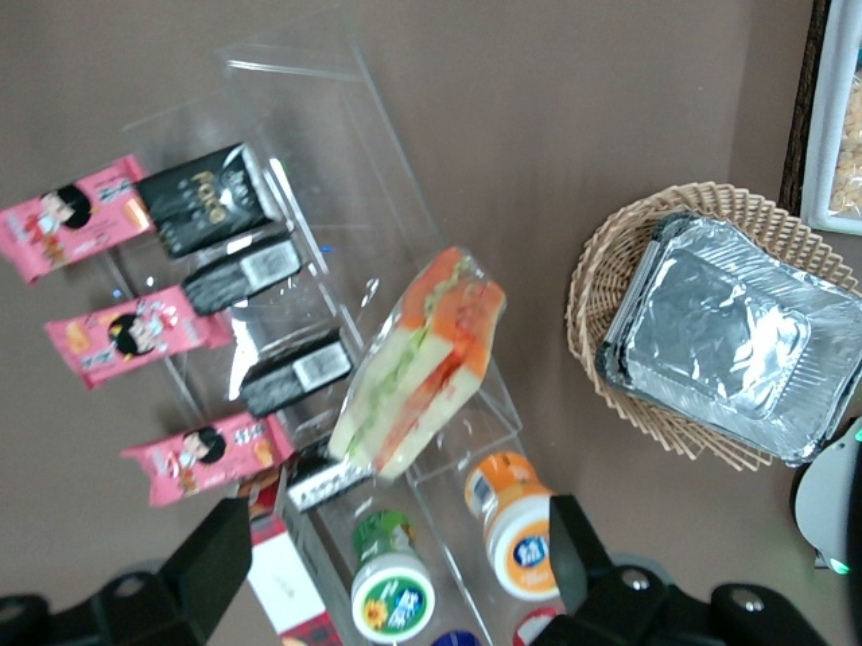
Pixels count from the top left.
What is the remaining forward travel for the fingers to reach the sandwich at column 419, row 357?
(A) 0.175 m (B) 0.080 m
B
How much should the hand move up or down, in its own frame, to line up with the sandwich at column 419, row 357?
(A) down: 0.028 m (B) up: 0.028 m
B
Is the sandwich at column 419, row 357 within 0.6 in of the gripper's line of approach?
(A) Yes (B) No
B
